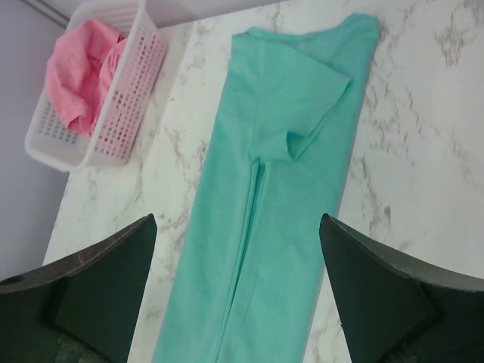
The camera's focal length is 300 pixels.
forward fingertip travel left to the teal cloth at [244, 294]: 0.065 meters
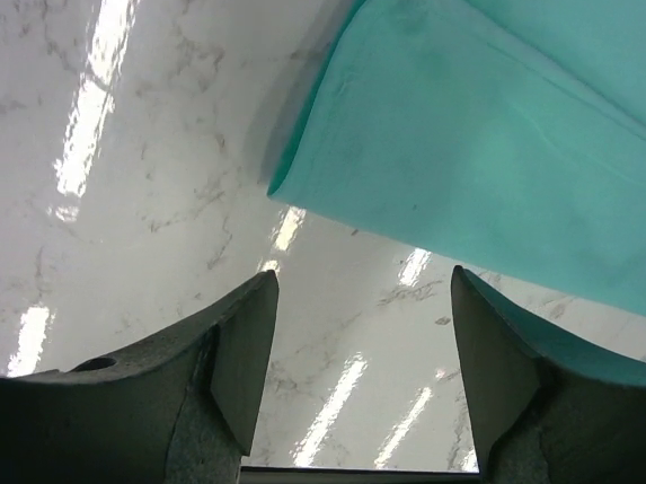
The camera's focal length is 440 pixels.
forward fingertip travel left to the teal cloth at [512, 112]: 0.106 meters
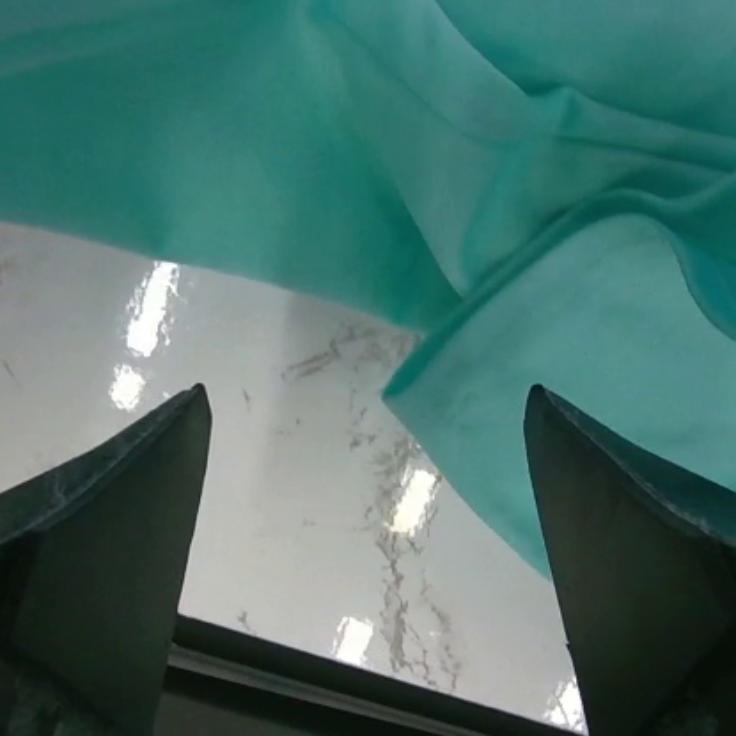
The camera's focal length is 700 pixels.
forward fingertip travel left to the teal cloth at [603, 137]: 0.061 meters
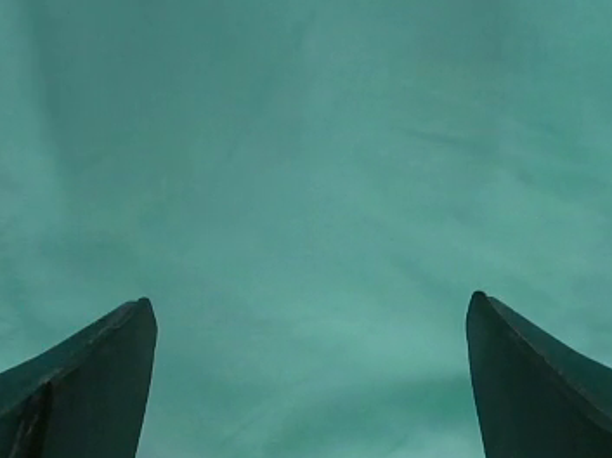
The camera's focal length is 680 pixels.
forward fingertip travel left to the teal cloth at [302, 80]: 0.076 meters
